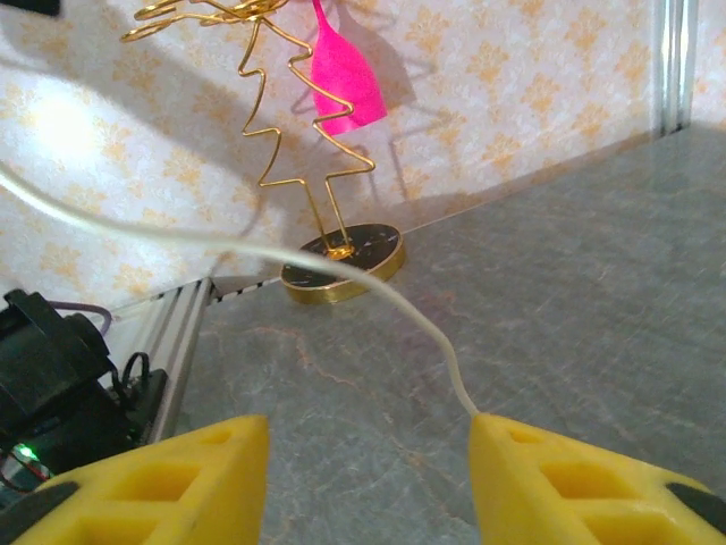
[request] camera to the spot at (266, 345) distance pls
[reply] The depth is 450 millimetres.
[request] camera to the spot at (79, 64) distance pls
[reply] The depth is 514 millimetres.
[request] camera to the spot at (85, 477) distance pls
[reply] The depth is 65 millimetres.
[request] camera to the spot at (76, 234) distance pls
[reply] The depth is 597 millimetres.
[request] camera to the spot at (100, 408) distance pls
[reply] The depth is 342 millimetres.
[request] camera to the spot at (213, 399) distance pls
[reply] The depth is 402 millimetres.
